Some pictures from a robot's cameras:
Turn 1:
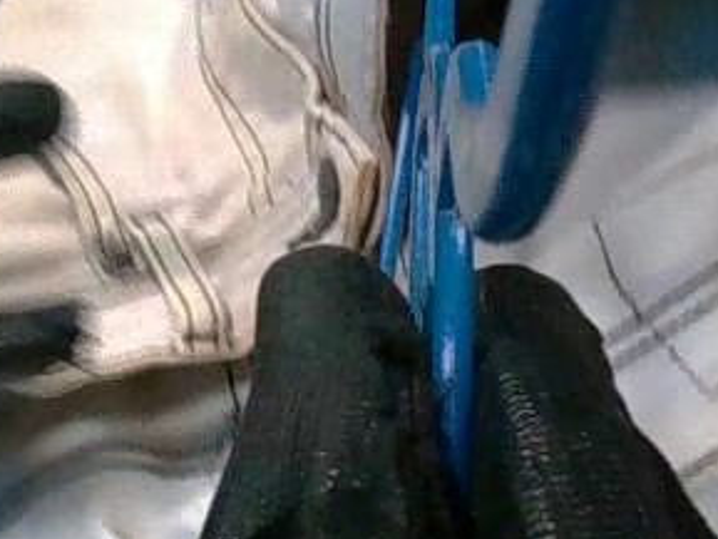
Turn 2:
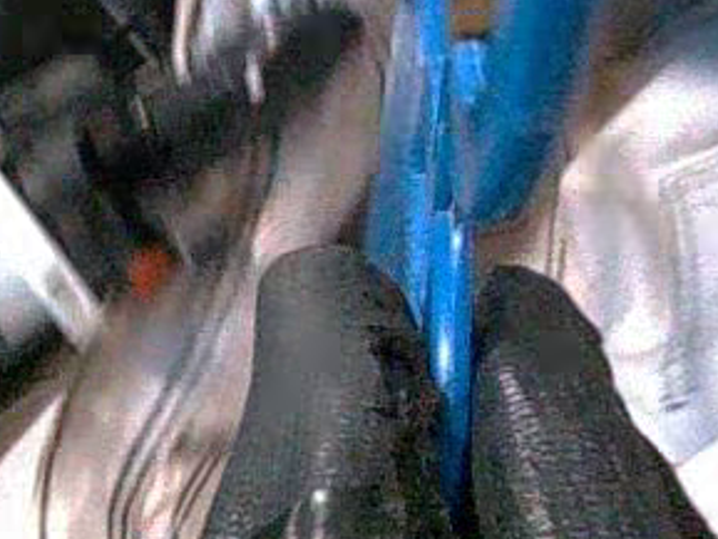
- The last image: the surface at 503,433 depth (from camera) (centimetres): 7.0
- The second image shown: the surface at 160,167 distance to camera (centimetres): 28.8
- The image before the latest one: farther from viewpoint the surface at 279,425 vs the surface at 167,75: surface at 167,75
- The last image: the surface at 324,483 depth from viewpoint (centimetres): 6.2
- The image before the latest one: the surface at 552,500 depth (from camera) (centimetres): 6.4
